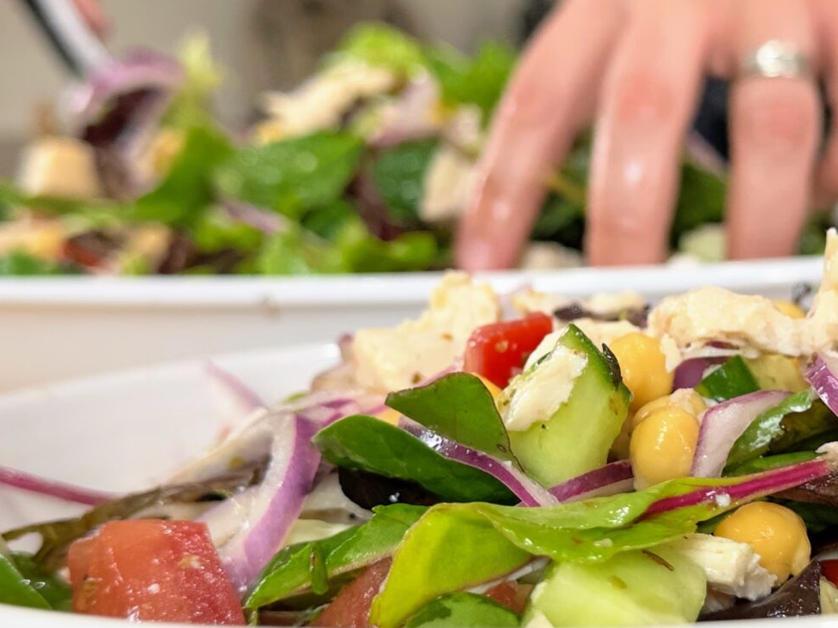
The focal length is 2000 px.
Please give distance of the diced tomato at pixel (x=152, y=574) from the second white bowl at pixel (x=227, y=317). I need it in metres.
about 0.160 metres

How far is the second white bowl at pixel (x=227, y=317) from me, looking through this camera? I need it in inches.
about 17.0 inches

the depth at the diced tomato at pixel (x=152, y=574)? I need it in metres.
about 0.280 metres

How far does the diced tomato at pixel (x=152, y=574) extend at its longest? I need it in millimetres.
about 24 millimetres

